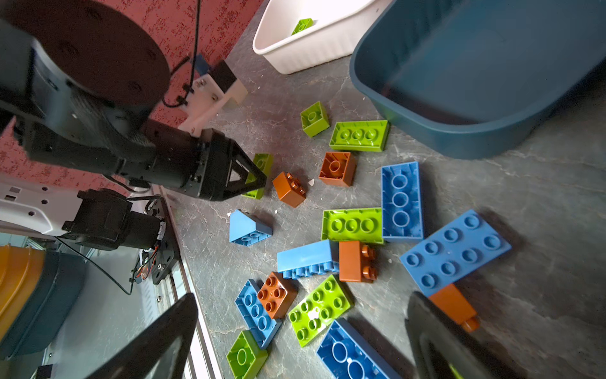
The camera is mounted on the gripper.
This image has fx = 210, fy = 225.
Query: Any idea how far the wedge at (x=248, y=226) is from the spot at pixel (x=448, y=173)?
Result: 22.1 cm
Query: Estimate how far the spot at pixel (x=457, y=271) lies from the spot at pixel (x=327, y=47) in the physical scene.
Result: 29.7 cm
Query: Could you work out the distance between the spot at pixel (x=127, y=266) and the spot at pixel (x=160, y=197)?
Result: 16.3 cm
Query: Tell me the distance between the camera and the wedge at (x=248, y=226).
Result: 27.1 cm
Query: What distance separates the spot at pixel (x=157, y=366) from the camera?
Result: 8.2 cm
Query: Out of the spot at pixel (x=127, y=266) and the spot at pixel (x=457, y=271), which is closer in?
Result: The spot at pixel (x=457, y=271)
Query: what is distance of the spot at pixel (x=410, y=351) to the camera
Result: 17.0 cm
